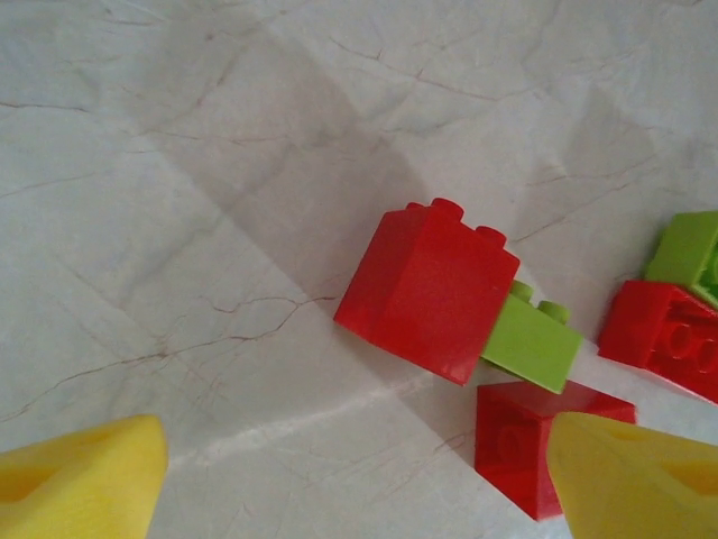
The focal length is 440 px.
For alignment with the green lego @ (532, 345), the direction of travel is right.
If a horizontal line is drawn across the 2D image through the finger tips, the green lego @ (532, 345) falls above it.
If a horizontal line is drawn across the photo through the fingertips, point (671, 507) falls below it.
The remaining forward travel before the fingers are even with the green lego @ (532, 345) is 3cm.
